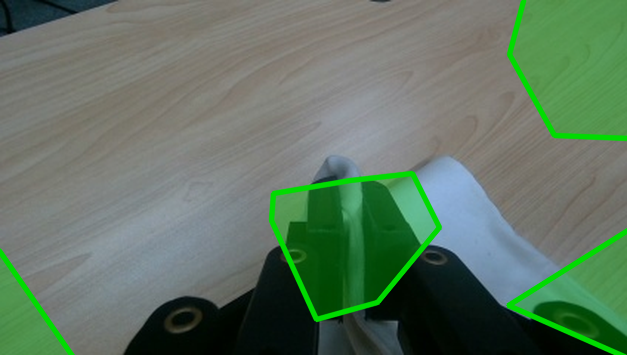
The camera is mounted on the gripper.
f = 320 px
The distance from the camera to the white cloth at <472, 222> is 22.0 centimeters.
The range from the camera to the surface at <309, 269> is 6.5 centimeters.
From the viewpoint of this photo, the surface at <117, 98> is 23.9 centimeters away.
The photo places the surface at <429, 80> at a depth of 27.6 centimeters.
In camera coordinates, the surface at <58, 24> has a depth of 25.9 centimeters.
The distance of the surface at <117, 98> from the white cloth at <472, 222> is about 27.2 centimeters.
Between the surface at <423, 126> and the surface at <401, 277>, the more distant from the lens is the surface at <423, 126>.
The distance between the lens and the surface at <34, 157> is 21.6 centimeters.
